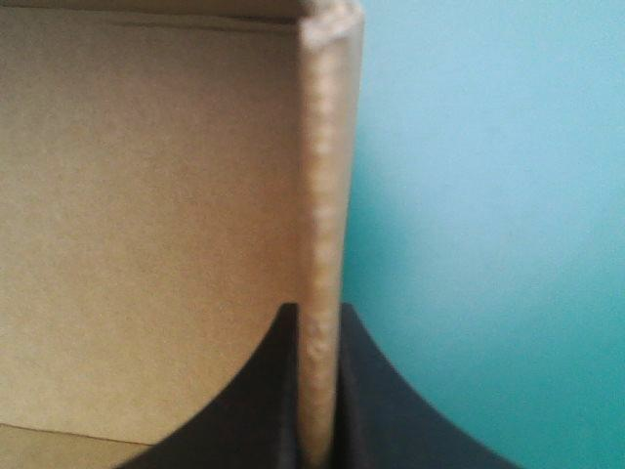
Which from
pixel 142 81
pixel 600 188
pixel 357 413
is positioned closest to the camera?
pixel 357 413

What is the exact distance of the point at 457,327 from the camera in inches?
10.60

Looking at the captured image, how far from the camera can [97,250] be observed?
0.600ft

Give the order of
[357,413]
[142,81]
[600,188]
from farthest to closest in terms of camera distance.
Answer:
1. [600,188]
2. [142,81]
3. [357,413]

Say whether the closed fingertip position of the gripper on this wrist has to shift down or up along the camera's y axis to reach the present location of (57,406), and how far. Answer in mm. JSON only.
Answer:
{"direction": "down", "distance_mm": 52}

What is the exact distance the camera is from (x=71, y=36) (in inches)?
6.18

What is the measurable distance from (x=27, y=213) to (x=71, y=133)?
0.124ft

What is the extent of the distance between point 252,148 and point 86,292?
3.56 inches

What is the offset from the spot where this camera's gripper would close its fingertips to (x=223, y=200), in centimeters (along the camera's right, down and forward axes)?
(-3.3, -3.6, 4.8)

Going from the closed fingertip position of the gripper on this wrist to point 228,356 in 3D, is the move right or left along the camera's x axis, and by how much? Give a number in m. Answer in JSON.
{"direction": "left", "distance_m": 0.034}

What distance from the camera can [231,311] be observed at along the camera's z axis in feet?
0.606

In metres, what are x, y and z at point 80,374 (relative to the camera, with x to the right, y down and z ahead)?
(-0.096, 0.068, 0.203)

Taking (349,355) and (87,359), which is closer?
(349,355)

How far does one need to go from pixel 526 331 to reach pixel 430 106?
133mm

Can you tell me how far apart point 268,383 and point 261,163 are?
0.095m

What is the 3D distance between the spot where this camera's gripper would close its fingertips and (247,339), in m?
0.073

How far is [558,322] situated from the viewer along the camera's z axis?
262 mm

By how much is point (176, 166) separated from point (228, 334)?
2.69 inches

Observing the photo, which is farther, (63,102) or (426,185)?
(426,185)

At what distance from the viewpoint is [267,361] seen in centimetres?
9.0

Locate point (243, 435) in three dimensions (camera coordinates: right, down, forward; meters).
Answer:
(-0.009, 0.031, 0.066)

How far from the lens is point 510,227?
0.854ft

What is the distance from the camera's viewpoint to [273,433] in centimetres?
6.7

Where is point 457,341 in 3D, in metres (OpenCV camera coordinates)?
(0.081, 0.072, 0.270)

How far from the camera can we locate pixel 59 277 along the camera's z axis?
189mm

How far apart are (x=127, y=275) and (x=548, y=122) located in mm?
217

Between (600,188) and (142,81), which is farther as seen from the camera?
(600,188)
